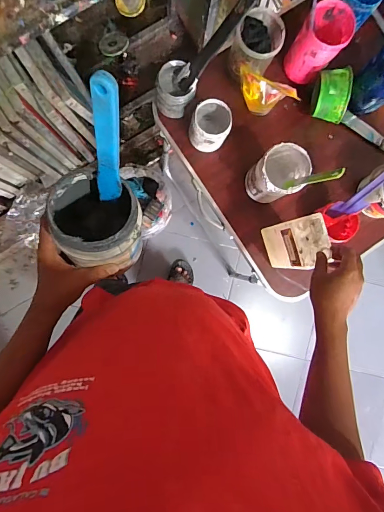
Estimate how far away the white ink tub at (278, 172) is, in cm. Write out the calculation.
Opposite edges: (244, 187), (311, 161)
Real size ≈ 15.4 cm
Size in the image = sqrt((311 - 244)^2 + (187 - 161)^2) = 72 px
Focal length ≈ 350 px
Depth = focal length * real size / size in the image = 350 * 15.4 / 72 = 74.9 cm
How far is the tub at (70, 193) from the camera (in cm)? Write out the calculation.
Opposite edges: (88, 168), (88, 267)
Real size ≈ 12.2 cm
Size in the image = 267 - 168 = 99 px
Depth = focal length * real size / size in the image = 350 * 12.2 / 99 = 43.1 cm
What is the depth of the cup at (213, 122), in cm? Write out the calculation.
Opposite edges: (209, 98), (209, 153)
Real size ≈ 11.9 cm
Size in the image = 153 - 98 = 55 px
Depth = focal length * real size / size in the image = 350 * 11.9 / 55 = 75.7 cm
